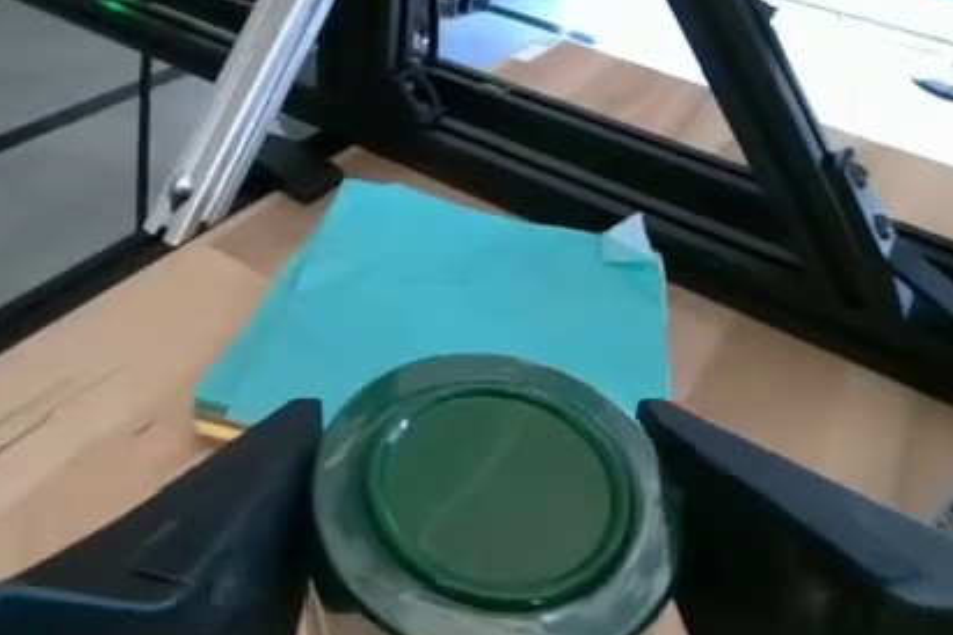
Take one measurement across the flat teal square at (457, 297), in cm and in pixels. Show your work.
Physical span ≈ 13.9 cm
Edge pixels: (255, 308), (665, 287)
Span in pixels = √((665 − 255)² + (308 − 287)²) = 411 px
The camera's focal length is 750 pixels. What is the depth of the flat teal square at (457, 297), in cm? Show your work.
Distance = focal length × physical span / span in pixels = 750 × 13.9 / 411 = 25.4 cm
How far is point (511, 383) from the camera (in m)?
0.095
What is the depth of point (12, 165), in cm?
154.2
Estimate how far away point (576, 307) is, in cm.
25.1
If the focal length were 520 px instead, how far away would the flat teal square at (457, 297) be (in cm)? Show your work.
Distance = focal length × physical span / span in pixels = 520 × 13.9 / 411 = 17.6 cm
